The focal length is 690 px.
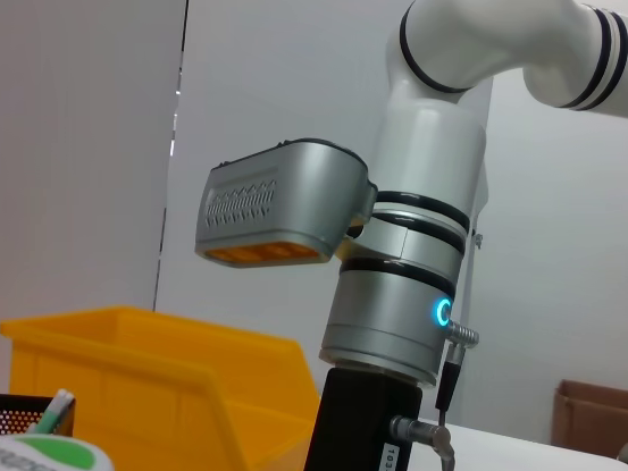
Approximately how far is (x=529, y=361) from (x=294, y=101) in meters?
2.03

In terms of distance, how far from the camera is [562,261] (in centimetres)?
259.4

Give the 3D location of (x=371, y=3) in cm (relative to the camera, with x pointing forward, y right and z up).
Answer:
(86.6, 7.1, 28.7)

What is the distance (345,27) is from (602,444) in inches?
87.58

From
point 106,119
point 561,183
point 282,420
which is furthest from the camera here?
point 561,183

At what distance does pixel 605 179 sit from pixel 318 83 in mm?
1976

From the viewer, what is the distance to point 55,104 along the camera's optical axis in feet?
2.25

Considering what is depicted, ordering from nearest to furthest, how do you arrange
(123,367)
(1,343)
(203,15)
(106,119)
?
(123,367), (1,343), (106,119), (203,15)

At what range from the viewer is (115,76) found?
778 millimetres

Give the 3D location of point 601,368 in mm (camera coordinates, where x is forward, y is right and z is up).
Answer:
(2587, 1062, -493)

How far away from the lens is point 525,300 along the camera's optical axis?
2.62 meters

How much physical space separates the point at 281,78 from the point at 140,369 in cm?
52.3

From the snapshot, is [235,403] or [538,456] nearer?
[235,403]

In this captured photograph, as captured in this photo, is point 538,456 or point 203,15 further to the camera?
point 203,15

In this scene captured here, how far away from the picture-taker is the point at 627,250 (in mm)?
2555

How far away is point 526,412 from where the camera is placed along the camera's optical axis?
263.6 cm

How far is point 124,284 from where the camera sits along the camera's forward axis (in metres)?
0.85

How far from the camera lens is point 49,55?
66.9 centimetres

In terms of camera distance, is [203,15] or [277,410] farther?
[203,15]

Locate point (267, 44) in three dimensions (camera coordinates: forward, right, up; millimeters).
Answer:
(896, -60, 246)

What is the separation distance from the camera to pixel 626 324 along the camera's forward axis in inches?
101.04

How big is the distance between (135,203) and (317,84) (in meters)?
0.27

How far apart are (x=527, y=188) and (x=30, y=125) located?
222.2 centimetres
